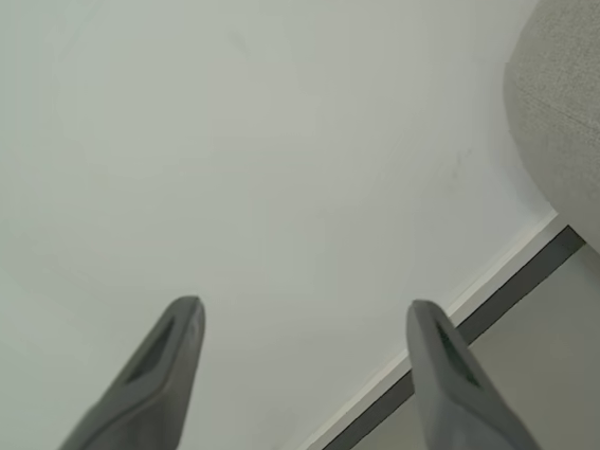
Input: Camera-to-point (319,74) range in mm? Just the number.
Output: 551
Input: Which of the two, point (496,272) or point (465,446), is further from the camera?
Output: point (496,272)
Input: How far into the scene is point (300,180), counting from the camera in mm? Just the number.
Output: 599
